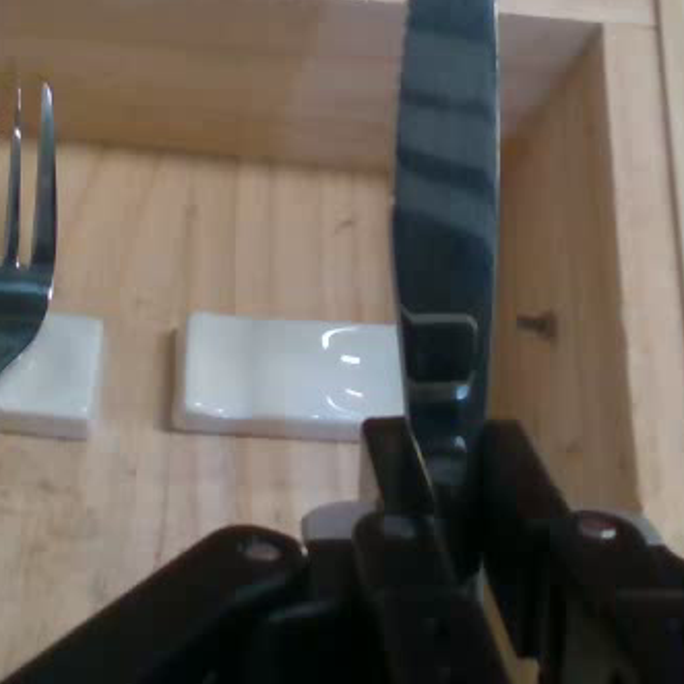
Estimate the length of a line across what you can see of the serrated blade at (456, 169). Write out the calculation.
Actual span: about 1.4 cm
Edge pixels: (395, 169), (499, 169)
Span in the image = 499 - 395 = 104 px
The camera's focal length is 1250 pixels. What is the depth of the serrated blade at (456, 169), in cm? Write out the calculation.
Depth = focal length * actual span / span in the image = 1250 * 1.4 / 104 = 16.8 cm
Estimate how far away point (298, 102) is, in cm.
37.8
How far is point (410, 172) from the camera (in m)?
0.18
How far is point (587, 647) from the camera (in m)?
0.12
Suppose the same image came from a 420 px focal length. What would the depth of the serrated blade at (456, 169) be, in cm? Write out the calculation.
Depth = focal length * actual span / span in the image = 420 * 1.4 / 104 = 5.7 cm
